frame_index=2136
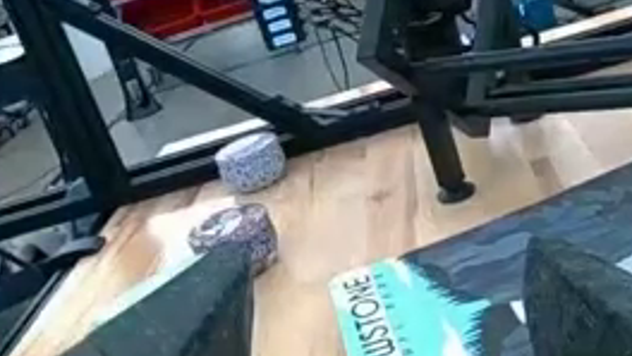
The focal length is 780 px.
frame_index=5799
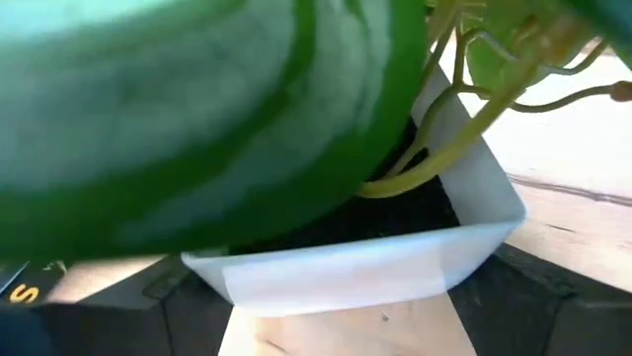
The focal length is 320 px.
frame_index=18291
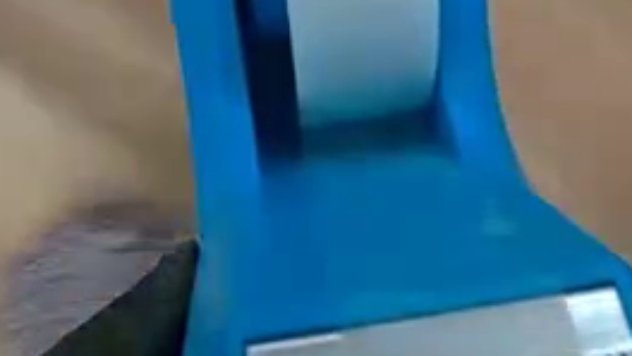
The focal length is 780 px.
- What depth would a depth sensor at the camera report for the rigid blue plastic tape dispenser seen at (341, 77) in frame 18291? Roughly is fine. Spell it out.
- Ten centimetres
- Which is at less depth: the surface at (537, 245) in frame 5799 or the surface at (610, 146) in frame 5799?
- The surface at (537, 245) in frame 5799
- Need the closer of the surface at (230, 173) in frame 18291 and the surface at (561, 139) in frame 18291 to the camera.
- The surface at (230, 173) in frame 18291
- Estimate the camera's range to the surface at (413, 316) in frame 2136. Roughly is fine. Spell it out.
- Forty centimetres
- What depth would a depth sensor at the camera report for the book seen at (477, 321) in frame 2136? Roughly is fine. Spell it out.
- Thirty-eight centimetres
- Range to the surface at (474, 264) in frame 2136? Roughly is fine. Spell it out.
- Forty-two centimetres
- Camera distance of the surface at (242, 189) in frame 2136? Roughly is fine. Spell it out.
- Seventy-two centimetres
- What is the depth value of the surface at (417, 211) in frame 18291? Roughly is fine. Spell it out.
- Eight centimetres
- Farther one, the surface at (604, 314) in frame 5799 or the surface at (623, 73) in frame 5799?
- The surface at (623, 73) in frame 5799
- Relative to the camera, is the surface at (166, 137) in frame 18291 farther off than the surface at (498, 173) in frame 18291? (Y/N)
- Y
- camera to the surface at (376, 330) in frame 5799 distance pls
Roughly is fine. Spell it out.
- Eleven centimetres
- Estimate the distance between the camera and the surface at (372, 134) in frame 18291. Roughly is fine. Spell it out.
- Ten centimetres
